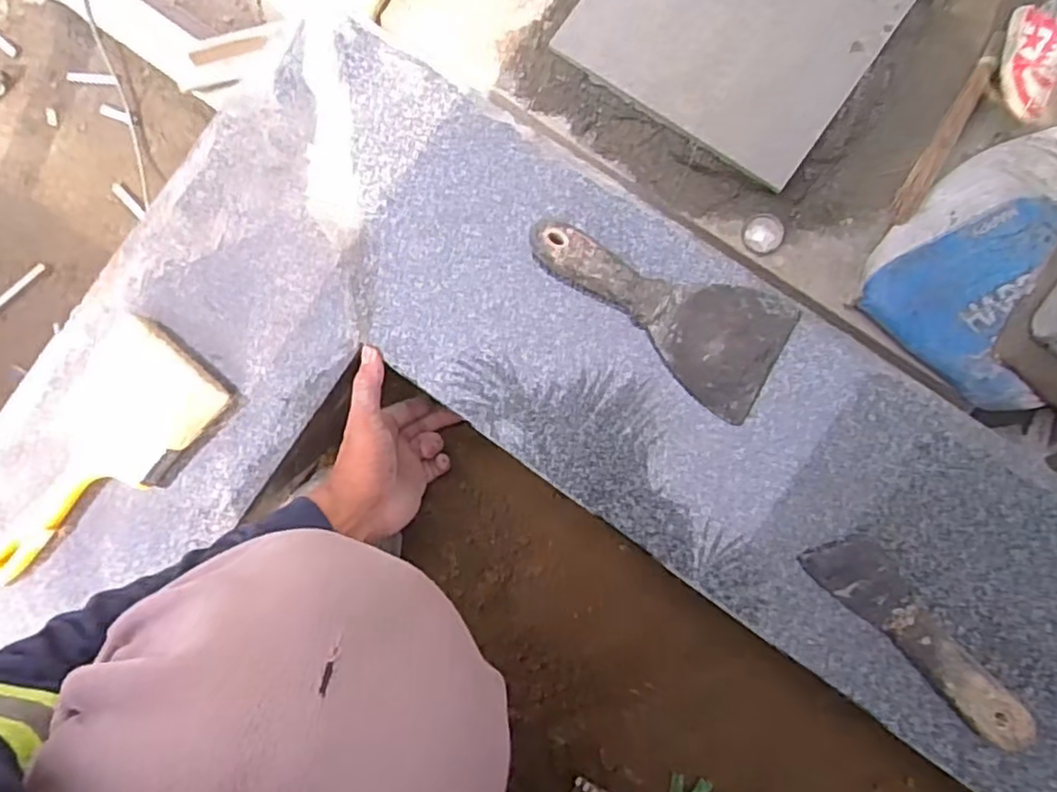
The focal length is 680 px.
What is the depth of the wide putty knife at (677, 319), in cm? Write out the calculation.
Edges: (529, 235), (774, 367)
Actual span parallel to the image plane ≈ 20.1 cm
Span in the image = sqrt((774 - 529)^2 + (367 - 235)^2) = 278 px
Distance from the camera = focal length * actual span / span in the image = 680 * 20.1 / 278 = 49.2 cm
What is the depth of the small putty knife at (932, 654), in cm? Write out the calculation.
Edges: (824, 544), (1034, 743)
Actual span parallel to the image plane ≈ 19.5 cm
Span in the image = sqrt((1034 - 824)^2 + (743 - 544)^2) = 289 px
Distance from the camera = focal length * actual span / span in the image = 680 * 19.5 / 289 = 45.9 cm
